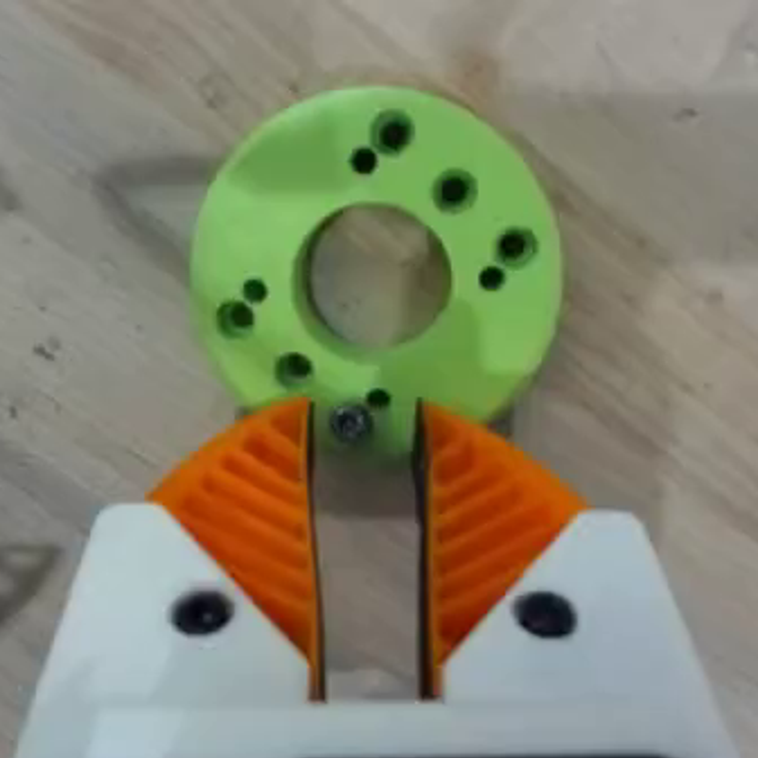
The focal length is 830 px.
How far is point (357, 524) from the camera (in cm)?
22.6
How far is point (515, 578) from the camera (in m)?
0.145
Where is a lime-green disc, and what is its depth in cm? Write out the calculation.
Location: (366, 145)
Endpoints: (203, 204), (554, 327)
Apparent span = √((554 - 203)² + (327 - 204)²) = 372 px
True span ≈ 8.6 cm
Depth = focal length × true span / apparent span = 830 × 8.6 / 372 = 19.2 cm
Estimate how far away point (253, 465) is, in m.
0.172
